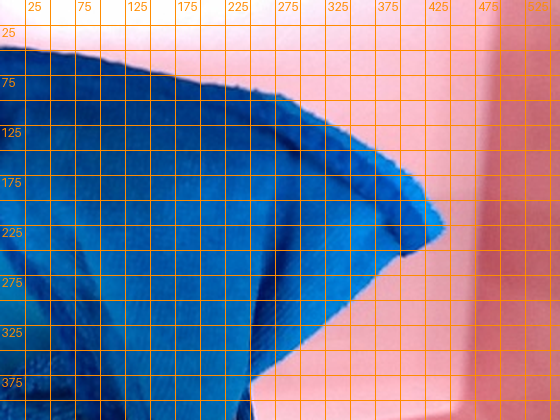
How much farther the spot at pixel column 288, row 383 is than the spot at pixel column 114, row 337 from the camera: 19.2 cm.
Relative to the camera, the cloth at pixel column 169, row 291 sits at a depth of 13.2 cm.
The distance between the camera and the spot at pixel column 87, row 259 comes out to 13.0 cm.
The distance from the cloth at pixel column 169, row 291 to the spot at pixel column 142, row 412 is 2.4 cm.
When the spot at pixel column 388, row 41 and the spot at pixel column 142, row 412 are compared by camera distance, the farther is the spot at pixel column 388, row 41.
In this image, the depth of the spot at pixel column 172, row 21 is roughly 25.9 cm.
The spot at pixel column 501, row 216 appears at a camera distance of 29.5 cm.
